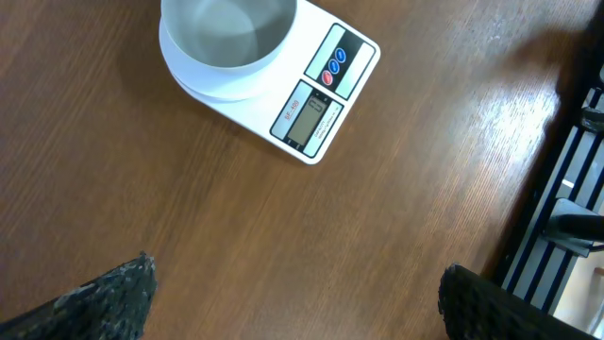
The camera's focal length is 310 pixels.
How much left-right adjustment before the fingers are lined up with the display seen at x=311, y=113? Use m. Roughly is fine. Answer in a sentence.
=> The left/right displacement of the display seen at x=311, y=113 relative to the tool tip is 0.01 m to the right.
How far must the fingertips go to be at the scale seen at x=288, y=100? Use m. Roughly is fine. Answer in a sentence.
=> Measured at the fingertips, my distance to the scale seen at x=288, y=100 is 0.25 m.
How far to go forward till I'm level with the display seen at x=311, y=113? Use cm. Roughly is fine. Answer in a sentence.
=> The gripper's remaining advance to be level with the display seen at x=311, y=113 is 25 cm.
